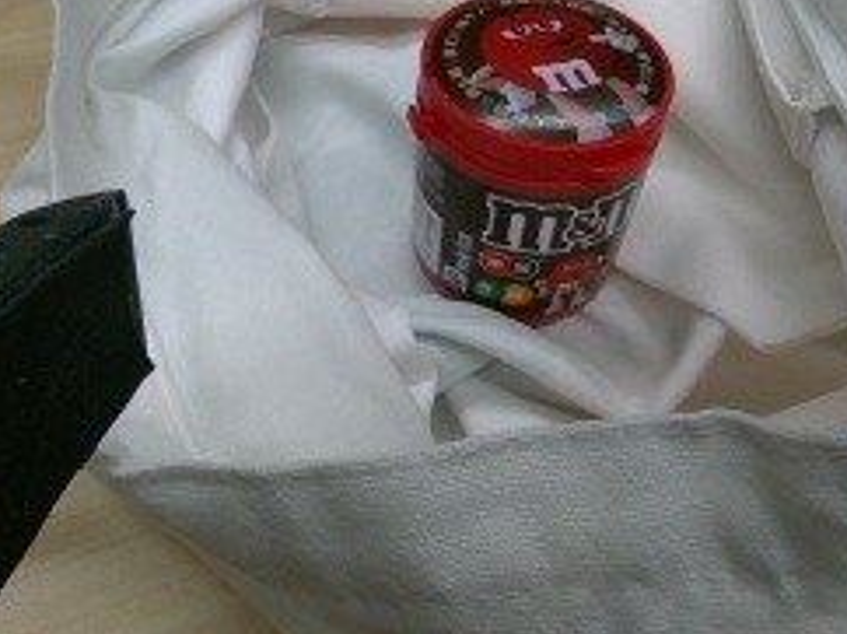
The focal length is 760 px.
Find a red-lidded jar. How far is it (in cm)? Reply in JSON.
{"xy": [540, 152], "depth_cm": 17.3}
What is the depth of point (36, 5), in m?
0.338
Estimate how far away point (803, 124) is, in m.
0.205
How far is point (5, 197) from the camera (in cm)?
25.3
